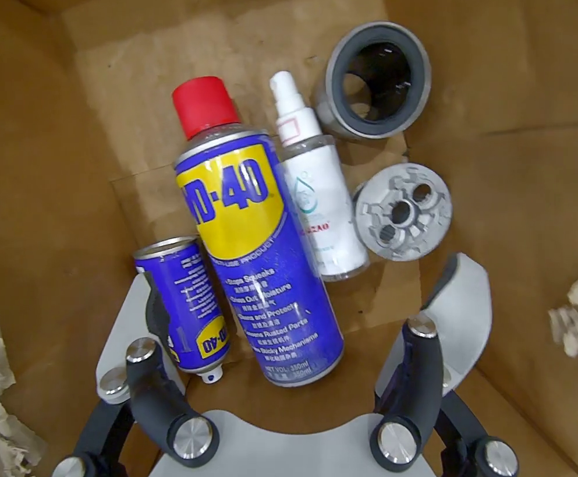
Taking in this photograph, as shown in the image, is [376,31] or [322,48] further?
[322,48]

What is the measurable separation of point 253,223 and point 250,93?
101 mm

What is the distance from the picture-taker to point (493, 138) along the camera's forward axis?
0.12 m

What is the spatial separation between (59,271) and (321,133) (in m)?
0.16

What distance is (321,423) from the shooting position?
163mm

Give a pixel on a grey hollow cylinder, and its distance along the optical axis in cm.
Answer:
(378, 87), 18.1 cm

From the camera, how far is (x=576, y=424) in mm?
98

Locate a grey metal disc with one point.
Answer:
(403, 211)

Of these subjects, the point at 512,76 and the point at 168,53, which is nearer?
the point at 512,76

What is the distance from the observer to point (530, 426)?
125 mm

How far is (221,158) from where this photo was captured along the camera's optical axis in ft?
0.49

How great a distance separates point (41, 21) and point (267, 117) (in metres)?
0.15

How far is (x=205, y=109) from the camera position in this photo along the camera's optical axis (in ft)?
0.53

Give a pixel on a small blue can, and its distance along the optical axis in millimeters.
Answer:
[187, 306], 187 millimeters

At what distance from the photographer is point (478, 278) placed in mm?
84

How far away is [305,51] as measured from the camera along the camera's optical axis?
0.19 meters

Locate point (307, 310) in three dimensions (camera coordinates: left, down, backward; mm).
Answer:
(-8, 45, -172)

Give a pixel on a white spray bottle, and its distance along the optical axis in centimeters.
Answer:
(316,195), 17.8 centimeters

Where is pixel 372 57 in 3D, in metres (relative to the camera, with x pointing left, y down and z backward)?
(-0.042, -0.096, -0.148)

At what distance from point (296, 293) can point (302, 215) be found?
5.0cm

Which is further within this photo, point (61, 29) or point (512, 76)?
point (61, 29)
